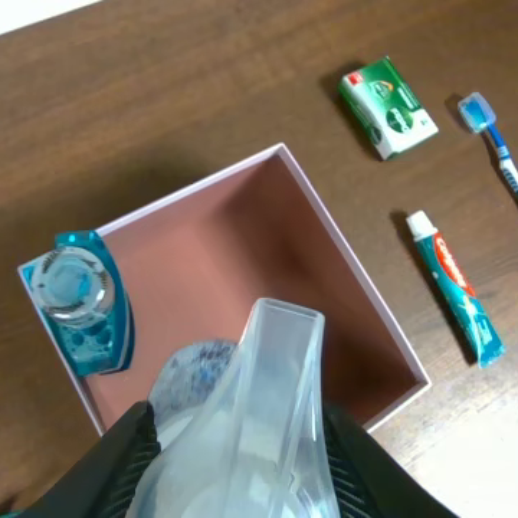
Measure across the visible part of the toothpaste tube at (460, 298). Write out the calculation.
True size ≈ 14.8 cm
Edge pixels: (414, 213), (494, 361)
Size in the image = √((494 − 414)² + (361 − 213)²) = 168 px
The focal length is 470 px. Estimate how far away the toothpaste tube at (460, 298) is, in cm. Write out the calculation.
Distance = focal length × true size ÷ size in the image = 470 × 14.8 ÷ 168 = 41.4 cm
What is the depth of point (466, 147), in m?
0.471
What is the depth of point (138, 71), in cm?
43.0
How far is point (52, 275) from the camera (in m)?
0.197
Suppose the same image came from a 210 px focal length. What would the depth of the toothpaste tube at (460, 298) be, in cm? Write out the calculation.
Distance = focal length × true size ÷ size in the image = 210 × 14.8 ÷ 168 = 18.5 cm
